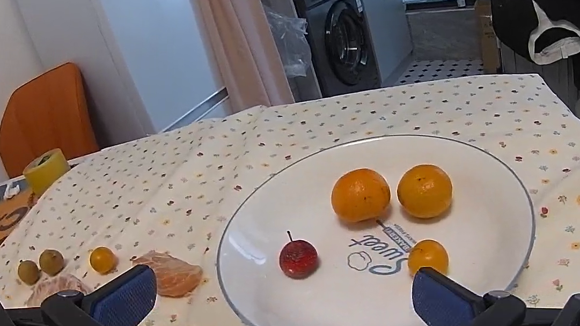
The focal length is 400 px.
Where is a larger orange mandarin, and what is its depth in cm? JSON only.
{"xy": [361, 193], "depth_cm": 27.1}
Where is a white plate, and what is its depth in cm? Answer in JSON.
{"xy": [350, 309], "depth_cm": 23.0}
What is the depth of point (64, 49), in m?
1.10
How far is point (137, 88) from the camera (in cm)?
102.8
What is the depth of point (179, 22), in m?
1.13
